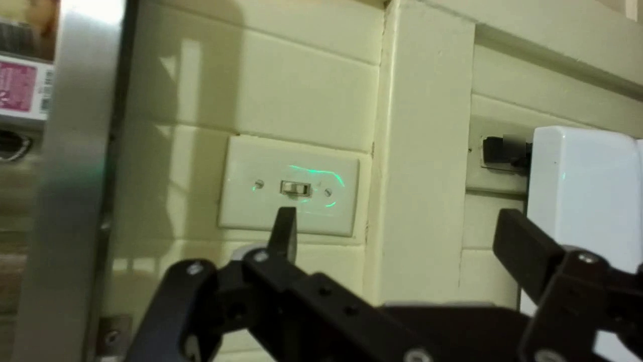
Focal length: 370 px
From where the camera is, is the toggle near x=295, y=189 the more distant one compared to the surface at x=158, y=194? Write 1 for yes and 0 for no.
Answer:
1
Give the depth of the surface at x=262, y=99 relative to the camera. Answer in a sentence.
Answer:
Its depth is about 29.7 centimeters.
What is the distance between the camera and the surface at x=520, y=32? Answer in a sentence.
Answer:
That's 40.4 centimeters.
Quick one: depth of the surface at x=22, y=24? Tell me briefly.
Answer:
Depth: 19.3 centimeters.
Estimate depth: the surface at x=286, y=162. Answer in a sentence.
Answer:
The surface at x=286, y=162 sits about 30.2 centimeters away.
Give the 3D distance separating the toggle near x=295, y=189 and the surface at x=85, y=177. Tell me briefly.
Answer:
Roughly 15.7 centimeters in a straight line.
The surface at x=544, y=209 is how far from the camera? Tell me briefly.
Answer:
Somewhere near 36.7 centimeters.
